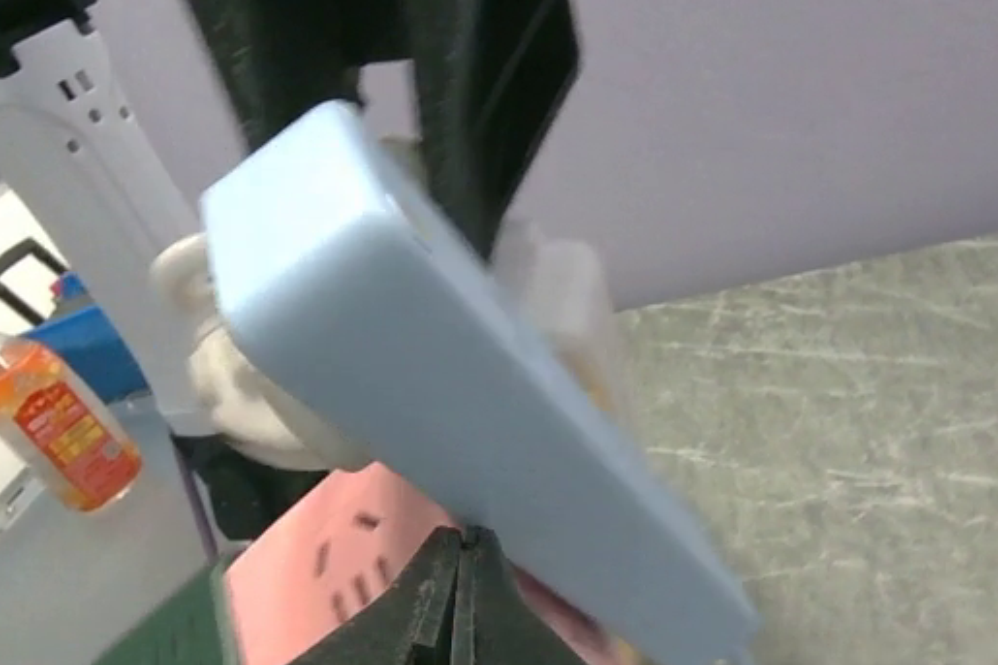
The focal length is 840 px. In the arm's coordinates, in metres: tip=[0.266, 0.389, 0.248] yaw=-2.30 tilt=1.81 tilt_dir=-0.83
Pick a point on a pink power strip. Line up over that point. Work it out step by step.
Pink power strip: pixel (332, 553)
Going straight down, the gripper lands at: (461, 543)
Offset right in the picture ≈ -0.038 m
Offset up in the picture ≈ 0.026 m
Picture right, in the arm's axes = (cos(yaw), sin(yaw)) = (cos(-2.30), sin(-2.30)) = (-0.666, -0.746)
Picture up, in the arm's axes = (-sin(yaw), cos(yaw)) = (0.746, -0.666)
Move = offset right · picture right + offset up · picture up = -0.038 · (-0.666, -0.746) + 0.026 · (0.746, -0.666) = (0.045, 0.011) m
Target = tip + move = (0.266, 0.389) + (0.045, 0.011) = (0.311, 0.400) m
Length of the move = √(0.045² + 0.011²) = 0.046 m
Lined up before moving (within 0.02 m)? 0.046 ≥ 0.02, so no
